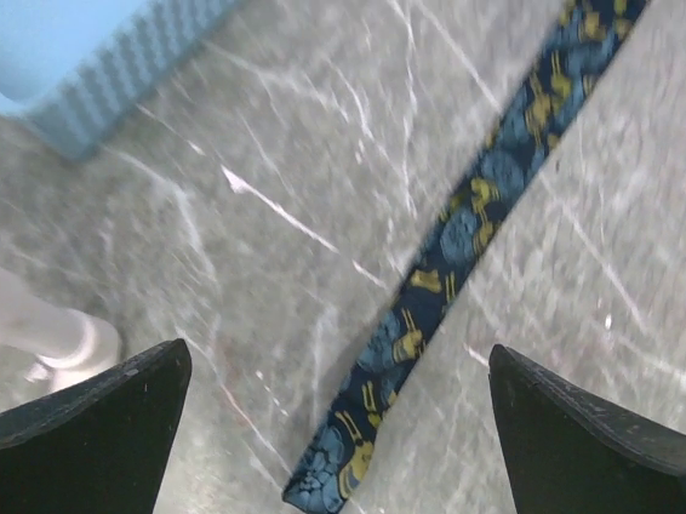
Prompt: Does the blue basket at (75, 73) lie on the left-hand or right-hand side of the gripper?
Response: left

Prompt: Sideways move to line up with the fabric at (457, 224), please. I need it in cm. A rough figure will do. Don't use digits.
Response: right by eight centimetres

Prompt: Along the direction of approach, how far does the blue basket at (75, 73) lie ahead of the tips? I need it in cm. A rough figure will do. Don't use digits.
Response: nineteen centimetres

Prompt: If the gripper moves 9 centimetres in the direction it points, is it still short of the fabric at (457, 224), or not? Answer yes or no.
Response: yes

